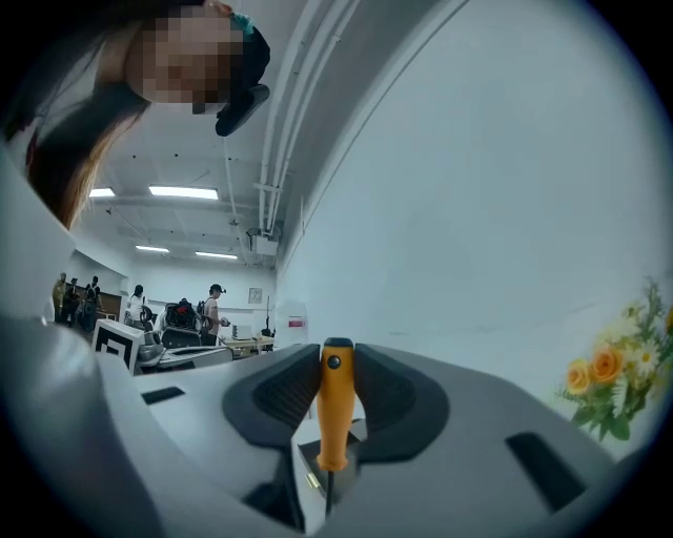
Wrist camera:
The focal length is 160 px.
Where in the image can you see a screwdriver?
(x=334, y=405)
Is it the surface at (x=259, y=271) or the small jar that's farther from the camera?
not found
